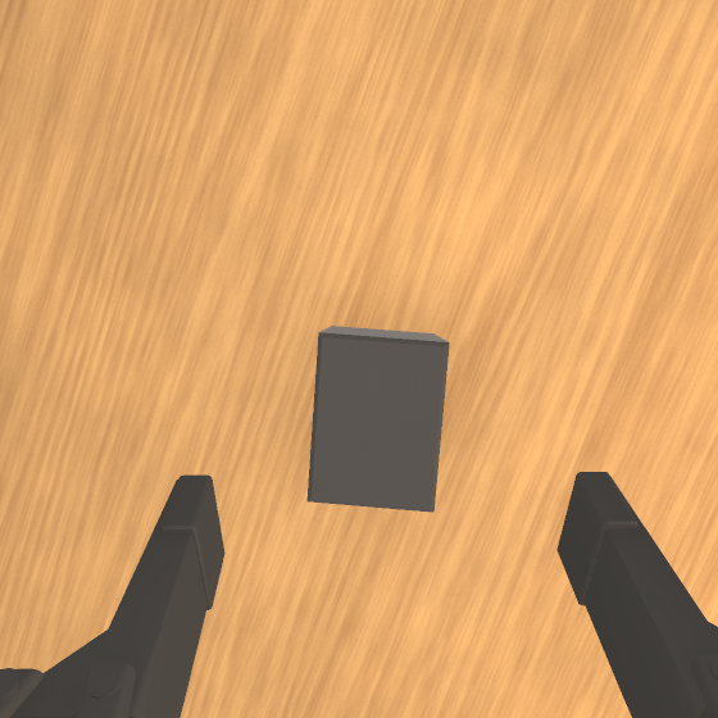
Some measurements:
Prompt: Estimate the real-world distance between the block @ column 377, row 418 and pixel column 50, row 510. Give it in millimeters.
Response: 145

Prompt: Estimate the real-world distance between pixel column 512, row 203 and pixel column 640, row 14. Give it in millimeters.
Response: 76

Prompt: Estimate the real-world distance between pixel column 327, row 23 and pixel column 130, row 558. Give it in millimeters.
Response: 213

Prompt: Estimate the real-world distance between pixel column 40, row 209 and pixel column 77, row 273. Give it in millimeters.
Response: 27

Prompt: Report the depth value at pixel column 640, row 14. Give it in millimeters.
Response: 196

